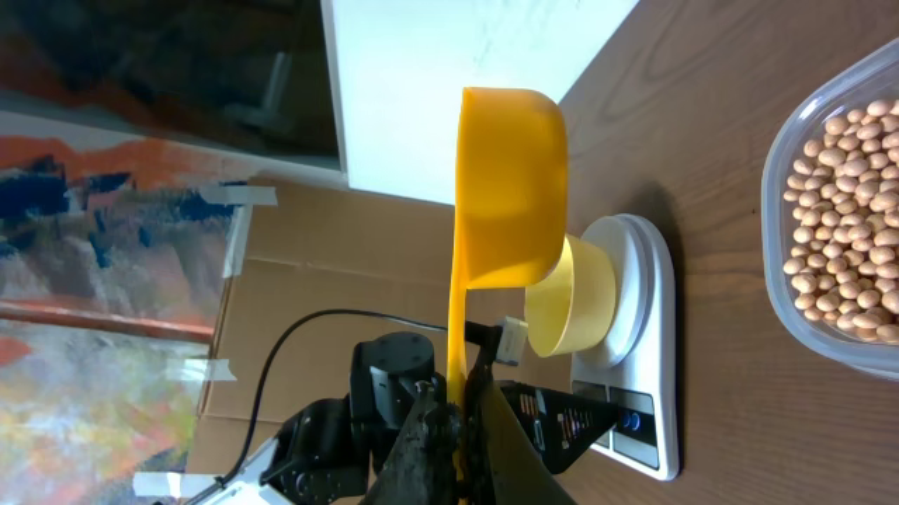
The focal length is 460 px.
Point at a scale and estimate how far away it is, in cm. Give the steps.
Location: (622, 371)
Edges: (620, 215), (626, 464)
Size in pixels = sqrt((626 - 620)^2 + (464 - 215)^2) = 249 px
Real size: about 21.2 cm
Depth = focal length * real size / size in pixels = 460 * 21.2 / 249 = 39.2 cm
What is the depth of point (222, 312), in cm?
111.3
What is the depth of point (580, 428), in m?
0.375
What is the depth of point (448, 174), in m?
1.058
